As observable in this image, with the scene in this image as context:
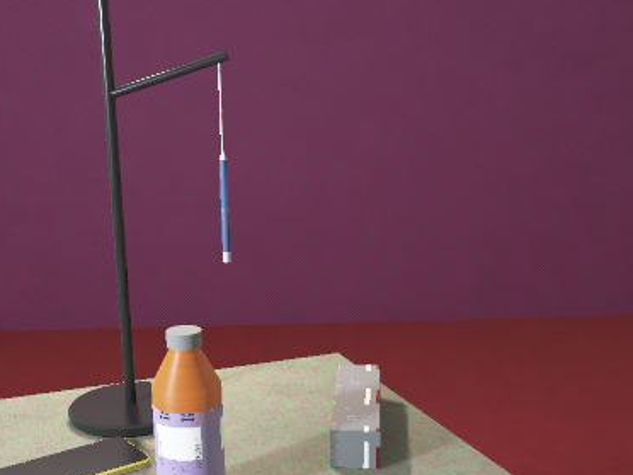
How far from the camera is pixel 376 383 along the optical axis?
0.920 m

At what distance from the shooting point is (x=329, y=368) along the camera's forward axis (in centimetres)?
108.8

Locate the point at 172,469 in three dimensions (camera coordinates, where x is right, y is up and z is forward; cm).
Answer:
(-12.1, -19.5, 71.1)

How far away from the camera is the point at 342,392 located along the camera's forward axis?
89.6 cm

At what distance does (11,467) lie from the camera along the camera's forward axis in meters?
0.790

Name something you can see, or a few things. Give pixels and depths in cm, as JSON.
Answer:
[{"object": "box", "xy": [356, 417], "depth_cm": 82.8}, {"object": "bottle", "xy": [188, 428], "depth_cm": 70.2}]

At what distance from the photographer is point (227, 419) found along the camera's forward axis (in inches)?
36.40

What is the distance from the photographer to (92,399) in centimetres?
94.8

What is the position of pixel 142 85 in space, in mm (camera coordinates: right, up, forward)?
(-174, 149, 868)

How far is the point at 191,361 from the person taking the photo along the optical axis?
707mm

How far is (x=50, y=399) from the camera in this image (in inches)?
38.84
